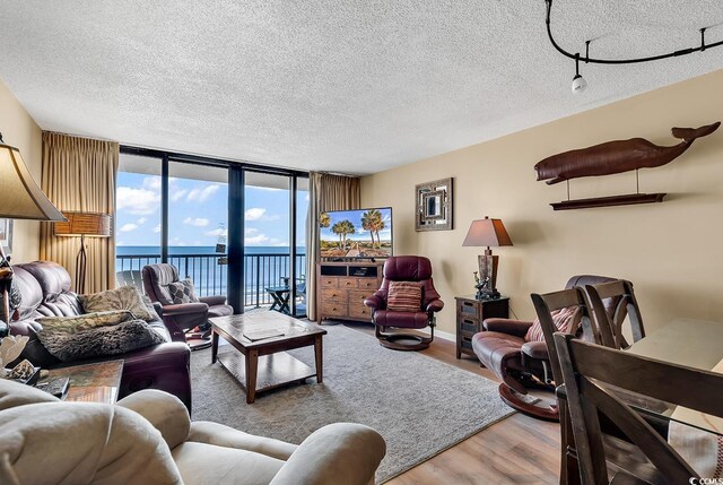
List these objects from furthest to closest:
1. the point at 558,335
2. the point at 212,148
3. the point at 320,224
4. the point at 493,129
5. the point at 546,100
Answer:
the point at 320,224
the point at 212,148
the point at 493,129
the point at 546,100
the point at 558,335

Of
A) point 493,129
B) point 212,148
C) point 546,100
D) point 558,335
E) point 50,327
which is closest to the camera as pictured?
point 558,335

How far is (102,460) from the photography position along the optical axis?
0.50 meters

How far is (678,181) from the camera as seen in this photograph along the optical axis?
250 cm

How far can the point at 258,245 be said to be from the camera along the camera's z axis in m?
5.62

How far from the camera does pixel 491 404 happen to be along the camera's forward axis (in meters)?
2.45

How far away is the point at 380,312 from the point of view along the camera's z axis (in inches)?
151

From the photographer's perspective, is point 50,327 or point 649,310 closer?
point 50,327

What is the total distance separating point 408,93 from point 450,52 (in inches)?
22.8

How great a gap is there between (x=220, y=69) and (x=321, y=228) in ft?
10.1

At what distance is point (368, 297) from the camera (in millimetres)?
4320

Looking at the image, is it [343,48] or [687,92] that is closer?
[343,48]

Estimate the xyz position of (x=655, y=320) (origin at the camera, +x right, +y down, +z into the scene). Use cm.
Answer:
(228, 60, 258)

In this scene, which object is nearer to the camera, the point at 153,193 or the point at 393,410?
the point at 393,410

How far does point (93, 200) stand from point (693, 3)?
5.18 meters

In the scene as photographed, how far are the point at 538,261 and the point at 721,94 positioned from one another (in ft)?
5.78

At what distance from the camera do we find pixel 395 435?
204cm

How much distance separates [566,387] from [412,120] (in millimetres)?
2811

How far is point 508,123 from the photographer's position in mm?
3301

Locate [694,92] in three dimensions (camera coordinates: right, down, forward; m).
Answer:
(2.41, -1.09, 2.41)

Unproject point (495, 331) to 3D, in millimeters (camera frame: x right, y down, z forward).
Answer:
(1142, 762, 2846)

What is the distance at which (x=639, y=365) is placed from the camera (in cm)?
69

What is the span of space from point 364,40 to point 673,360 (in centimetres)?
217
